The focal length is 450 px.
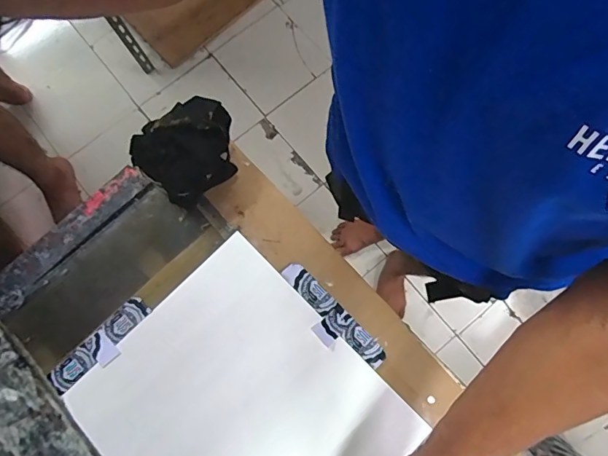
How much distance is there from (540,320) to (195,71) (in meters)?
1.41

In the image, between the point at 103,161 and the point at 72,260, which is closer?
the point at 72,260

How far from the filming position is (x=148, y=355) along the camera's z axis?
531 millimetres

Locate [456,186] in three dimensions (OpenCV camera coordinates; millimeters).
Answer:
(97, -27, 288)

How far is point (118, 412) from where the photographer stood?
1.669ft

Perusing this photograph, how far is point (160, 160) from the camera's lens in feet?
1.71

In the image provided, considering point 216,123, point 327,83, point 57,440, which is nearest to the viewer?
point 57,440

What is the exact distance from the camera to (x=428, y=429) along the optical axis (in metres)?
0.50

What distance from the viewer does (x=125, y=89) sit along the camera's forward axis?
4.720 feet

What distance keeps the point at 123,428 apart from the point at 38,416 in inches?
17.85

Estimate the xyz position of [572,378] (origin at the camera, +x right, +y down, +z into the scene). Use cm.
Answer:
(19.2, 10.8, 32.1)

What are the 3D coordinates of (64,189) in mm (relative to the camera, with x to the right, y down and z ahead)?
(-733, -117, 1374)

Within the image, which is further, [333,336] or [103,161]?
[103,161]

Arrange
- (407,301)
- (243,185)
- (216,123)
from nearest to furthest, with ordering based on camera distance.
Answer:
(216,123) → (243,185) → (407,301)

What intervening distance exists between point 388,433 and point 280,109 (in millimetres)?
1161

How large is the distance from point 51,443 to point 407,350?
1.551 feet

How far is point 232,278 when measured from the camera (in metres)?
0.56

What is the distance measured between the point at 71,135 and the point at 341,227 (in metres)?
0.88

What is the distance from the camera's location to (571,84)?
0.587 feet

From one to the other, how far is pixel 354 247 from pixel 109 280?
2.891 feet

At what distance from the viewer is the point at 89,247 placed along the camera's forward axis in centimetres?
57.1

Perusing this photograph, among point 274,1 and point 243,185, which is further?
point 274,1

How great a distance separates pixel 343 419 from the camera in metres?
0.52
